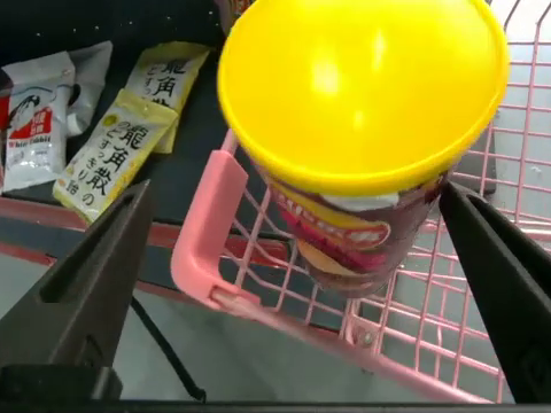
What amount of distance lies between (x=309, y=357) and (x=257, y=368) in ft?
0.42

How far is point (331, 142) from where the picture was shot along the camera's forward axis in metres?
0.09

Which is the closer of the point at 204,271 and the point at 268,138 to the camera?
the point at 268,138

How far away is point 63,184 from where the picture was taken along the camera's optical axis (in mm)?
523

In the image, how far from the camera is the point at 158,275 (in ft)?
3.01

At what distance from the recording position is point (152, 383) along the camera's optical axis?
935 mm

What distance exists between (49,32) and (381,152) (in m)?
0.77

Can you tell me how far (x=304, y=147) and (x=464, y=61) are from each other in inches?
1.58

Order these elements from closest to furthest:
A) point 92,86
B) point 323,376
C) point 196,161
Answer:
point 196,161 → point 92,86 → point 323,376

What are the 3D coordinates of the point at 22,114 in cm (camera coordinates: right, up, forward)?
(-40.5, 14.8, 58.9)

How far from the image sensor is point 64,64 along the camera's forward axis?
58.4cm

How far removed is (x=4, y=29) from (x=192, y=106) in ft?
1.47

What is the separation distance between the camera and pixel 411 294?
866mm

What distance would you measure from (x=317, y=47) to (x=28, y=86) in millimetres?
682

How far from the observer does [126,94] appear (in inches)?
22.11

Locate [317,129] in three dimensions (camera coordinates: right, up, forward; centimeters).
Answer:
(1.0, 1.8, 8.7)

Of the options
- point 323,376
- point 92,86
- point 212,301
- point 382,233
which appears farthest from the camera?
point 323,376

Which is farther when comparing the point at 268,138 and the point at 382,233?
the point at 382,233

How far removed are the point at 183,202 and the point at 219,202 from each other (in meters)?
0.29

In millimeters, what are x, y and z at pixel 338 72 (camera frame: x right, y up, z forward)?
(15, 31, 89)

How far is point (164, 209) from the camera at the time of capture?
479 millimetres

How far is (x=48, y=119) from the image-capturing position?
562mm

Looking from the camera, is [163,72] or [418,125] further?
[163,72]
